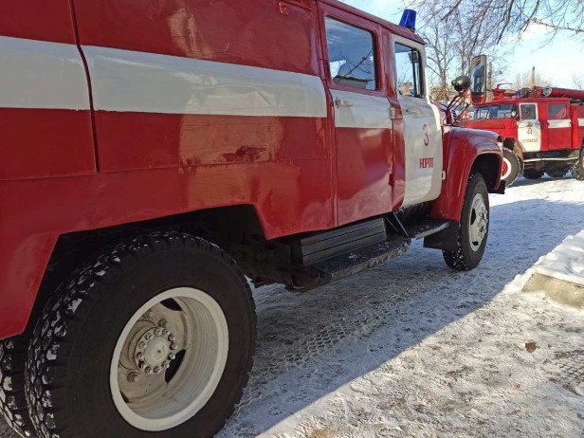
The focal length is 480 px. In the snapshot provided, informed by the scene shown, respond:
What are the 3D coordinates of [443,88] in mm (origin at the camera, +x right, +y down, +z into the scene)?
(5633, -4851, 17601)

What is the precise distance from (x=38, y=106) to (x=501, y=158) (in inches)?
213

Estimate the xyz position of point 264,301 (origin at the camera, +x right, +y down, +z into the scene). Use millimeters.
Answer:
(-253, 778, 4551)

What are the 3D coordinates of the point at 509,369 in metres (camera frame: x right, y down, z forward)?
(1.38, 0.95, 2.97)

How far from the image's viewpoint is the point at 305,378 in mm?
2967

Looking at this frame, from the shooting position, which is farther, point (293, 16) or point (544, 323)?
point (544, 323)

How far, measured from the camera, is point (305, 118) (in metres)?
2.93

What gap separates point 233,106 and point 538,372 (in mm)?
2429

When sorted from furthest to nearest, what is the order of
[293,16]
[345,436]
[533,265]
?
1. [533,265]
2. [293,16]
3. [345,436]

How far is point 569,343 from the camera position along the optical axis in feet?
10.8

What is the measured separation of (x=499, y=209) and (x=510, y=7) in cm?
387

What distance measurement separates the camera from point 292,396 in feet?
9.07

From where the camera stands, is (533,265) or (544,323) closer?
(544,323)

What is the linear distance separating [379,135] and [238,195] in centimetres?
166

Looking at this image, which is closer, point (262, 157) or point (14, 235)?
point (14, 235)

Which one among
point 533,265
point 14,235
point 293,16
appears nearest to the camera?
point 14,235

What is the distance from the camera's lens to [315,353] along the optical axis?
333 centimetres

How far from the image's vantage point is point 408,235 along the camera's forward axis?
14.1 feet

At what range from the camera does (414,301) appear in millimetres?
4295

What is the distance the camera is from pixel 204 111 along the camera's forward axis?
2295 mm

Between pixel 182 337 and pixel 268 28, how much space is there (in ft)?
5.81

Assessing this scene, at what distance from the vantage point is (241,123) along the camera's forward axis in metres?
2.48

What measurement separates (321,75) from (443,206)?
7.90 ft
